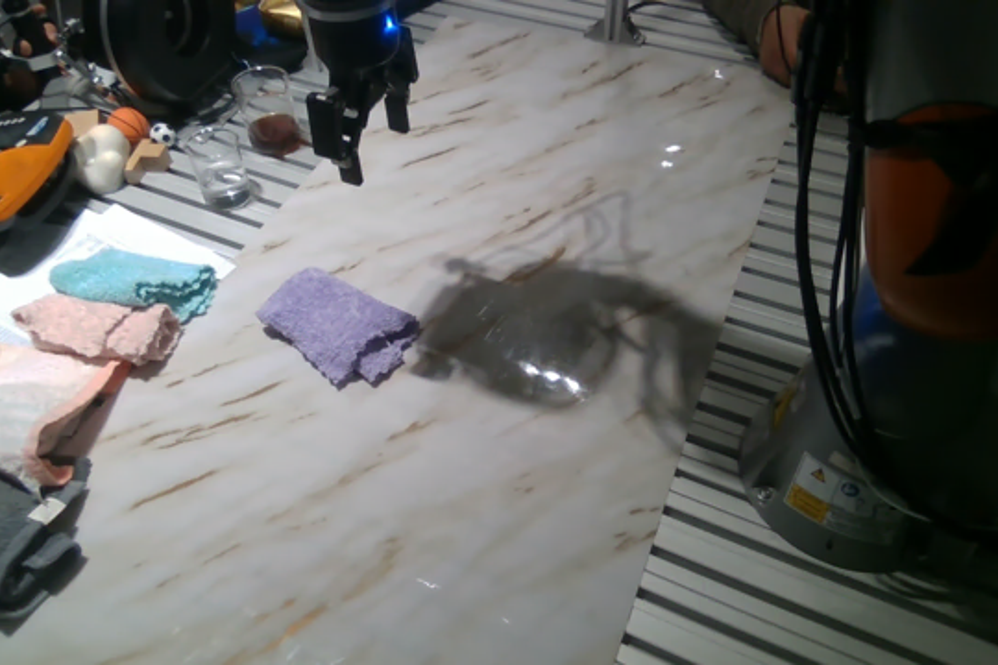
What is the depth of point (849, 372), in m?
0.678
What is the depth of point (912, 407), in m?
0.654
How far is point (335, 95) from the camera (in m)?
0.736
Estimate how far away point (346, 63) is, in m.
0.724
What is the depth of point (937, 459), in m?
0.668
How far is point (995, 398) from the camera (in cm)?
65.5
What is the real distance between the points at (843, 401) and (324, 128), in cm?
49.1
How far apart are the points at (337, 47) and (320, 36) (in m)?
0.017
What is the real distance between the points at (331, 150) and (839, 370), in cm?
47.1
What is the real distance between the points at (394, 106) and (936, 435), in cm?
56.4
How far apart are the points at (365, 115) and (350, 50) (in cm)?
6.6
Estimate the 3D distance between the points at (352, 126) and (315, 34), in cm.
8.5
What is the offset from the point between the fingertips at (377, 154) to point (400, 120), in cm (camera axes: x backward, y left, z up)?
-1.2, -2.1, 3.6
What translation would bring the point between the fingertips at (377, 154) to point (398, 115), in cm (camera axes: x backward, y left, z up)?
-0.8, -1.9, 4.0
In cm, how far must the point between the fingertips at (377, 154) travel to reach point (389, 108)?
4.9
